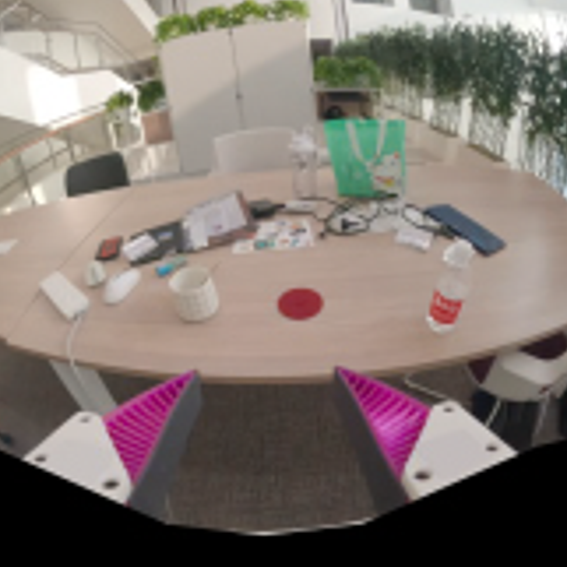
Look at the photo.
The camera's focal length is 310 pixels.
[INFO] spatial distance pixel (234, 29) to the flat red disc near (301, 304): 299.3 cm
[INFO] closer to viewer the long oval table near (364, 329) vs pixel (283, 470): the long oval table near (364, 329)
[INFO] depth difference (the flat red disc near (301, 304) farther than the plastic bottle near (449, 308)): 13.1 cm
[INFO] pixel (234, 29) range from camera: 220.0 cm
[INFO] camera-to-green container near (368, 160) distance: 87.6 cm
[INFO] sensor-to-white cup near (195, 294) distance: 54.6 cm
